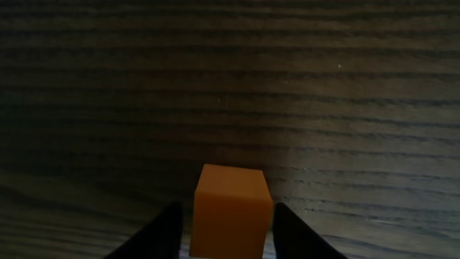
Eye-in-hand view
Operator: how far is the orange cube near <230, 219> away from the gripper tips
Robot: The straight-line distance between the gripper tips and the orange cube near <230, 219> is 1.7 cm.
